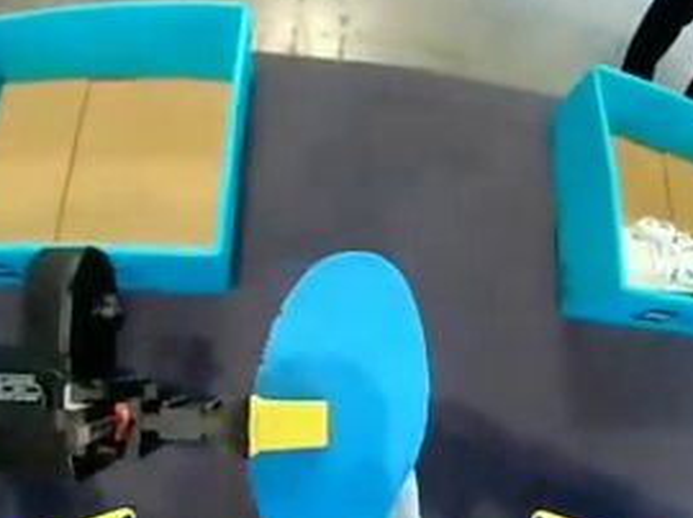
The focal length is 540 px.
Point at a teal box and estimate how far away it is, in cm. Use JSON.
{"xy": [617, 106], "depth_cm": 63.4}
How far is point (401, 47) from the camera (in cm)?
159.8
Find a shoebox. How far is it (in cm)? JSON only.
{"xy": [80, 124], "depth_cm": 60.4}
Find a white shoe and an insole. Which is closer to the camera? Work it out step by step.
White shoe: pixel (668, 260), depth ~ 57.9 cm
Insole: pixel (347, 337), depth ~ 26.5 cm
Depths: 26.5 < 57.9
Answer: insole
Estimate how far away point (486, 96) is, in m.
0.690
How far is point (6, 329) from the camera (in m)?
0.557
